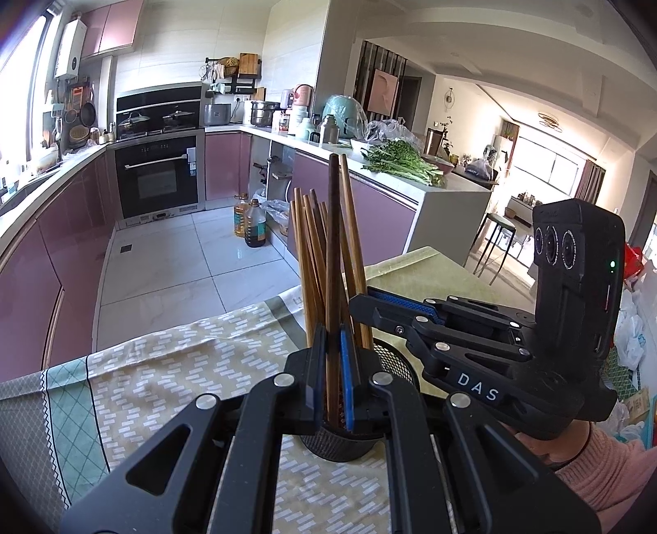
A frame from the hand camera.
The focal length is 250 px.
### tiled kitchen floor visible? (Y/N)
Y

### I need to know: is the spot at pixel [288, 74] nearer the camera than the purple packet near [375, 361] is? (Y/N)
I can't find the purple packet in this picture.

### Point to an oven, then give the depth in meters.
[158, 181], 1.72 m

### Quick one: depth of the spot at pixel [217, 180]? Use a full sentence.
The spot at pixel [217, 180] lies at roughly 2.07 m from the camera.

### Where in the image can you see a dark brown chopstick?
[334, 247]

